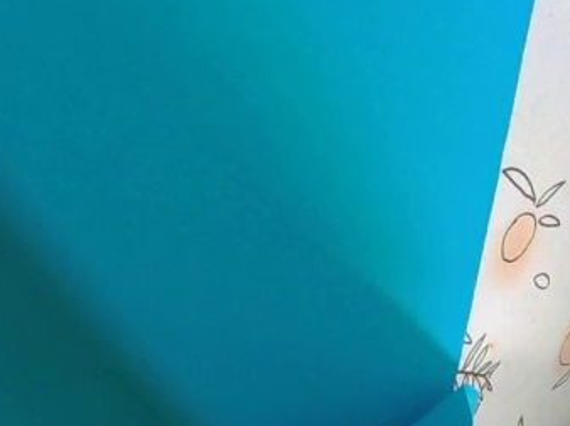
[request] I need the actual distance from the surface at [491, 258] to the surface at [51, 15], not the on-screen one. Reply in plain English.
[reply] Close to 2.7 inches.
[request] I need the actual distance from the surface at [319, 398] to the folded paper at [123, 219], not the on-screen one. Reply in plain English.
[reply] Close to 1.5 inches.
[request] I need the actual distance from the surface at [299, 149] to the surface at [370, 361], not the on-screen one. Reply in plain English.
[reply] Close to 1.3 inches.
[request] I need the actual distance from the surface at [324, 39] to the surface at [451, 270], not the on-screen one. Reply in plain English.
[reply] Close to 1.5 inches.
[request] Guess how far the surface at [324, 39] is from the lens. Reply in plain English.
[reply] Estimated at 2.5 inches.
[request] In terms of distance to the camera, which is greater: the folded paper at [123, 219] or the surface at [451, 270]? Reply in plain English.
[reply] It would be the surface at [451, 270].
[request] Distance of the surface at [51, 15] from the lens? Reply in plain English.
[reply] It's 1.9 inches away.
